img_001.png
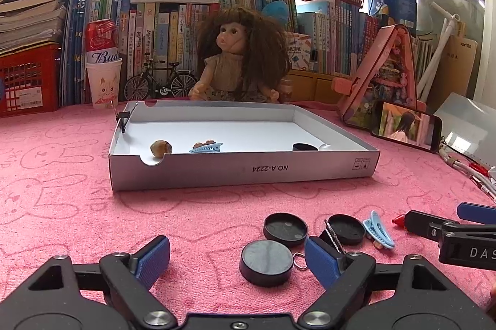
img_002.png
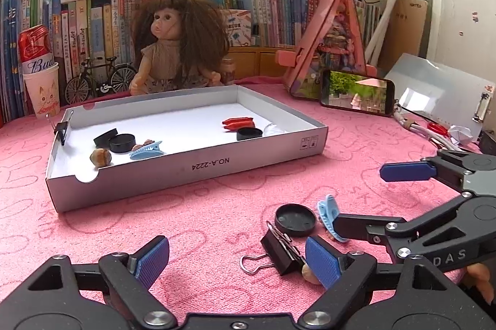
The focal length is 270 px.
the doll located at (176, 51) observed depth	47.7 centimetres
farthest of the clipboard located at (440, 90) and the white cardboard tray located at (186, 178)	The clipboard
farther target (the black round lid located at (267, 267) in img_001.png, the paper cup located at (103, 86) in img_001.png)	The paper cup
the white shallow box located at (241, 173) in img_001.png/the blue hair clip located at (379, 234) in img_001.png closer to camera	The blue hair clip
